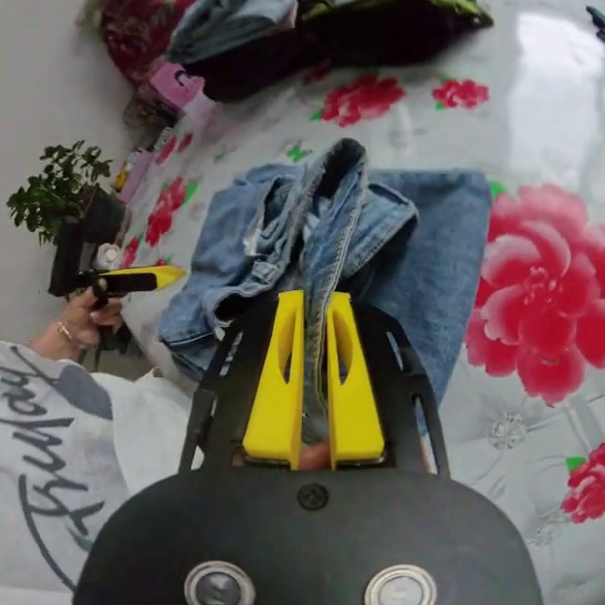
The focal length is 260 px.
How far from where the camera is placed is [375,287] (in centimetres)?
26.1

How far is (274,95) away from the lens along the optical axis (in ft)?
1.896

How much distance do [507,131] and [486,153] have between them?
0.060m

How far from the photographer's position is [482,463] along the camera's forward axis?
0.648 ft

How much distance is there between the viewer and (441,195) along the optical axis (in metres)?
0.241

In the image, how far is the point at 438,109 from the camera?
0.312m

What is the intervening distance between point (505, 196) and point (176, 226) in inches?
28.98

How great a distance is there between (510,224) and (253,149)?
556mm

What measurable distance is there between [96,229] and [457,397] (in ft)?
4.337

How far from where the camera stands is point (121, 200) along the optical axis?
104.7 cm

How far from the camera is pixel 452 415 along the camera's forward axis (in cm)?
23.0

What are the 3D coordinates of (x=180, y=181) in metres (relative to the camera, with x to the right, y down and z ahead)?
(-0.402, -0.396, 0.731)

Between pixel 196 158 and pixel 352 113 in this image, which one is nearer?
pixel 352 113

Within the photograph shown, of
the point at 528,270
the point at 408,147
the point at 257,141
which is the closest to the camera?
the point at 528,270

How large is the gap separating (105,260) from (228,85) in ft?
2.791

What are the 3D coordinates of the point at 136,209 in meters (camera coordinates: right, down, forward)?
(-0.722, -0.401, 0.936)

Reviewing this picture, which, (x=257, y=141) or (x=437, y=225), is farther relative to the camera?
(x=257, y=141)

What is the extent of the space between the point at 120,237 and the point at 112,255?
0.295 feet

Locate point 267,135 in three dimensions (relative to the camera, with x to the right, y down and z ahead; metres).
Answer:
(-0.086, -0.401, 0.534)

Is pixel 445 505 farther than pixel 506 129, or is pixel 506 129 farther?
pixel 506 129

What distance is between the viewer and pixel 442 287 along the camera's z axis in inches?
8.83

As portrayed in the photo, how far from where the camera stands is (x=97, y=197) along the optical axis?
83.7 centimetres

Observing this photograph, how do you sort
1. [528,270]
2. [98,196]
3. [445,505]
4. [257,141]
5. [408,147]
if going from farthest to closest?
[98,196] → [257,141] → [408,147] → [528,270] → [445,505]
